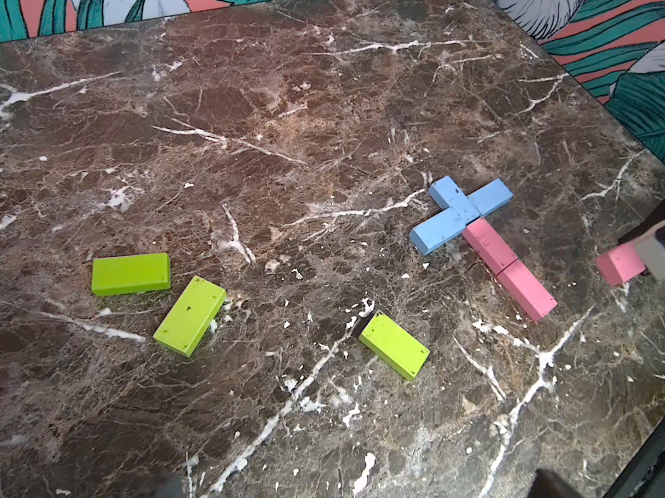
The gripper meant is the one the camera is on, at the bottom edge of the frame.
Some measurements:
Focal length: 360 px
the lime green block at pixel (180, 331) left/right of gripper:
left
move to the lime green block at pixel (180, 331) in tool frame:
5.7 inches left, 3.0 inches down and 7.3 inches forward
